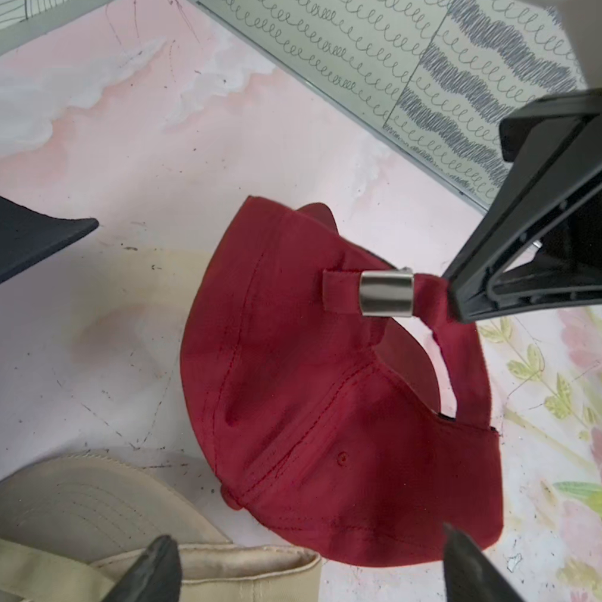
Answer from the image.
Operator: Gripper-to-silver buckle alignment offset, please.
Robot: In the plane at right angles to the fingers, the tool must move to align with the silver buckle by 28 mm right and 33 mm up.
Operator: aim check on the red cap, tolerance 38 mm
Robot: no
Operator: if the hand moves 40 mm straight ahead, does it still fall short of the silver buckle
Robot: yes
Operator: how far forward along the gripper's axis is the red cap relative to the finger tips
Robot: Moving straight along its axis, the tool tip reaches the level of the red cap after 108 mm.
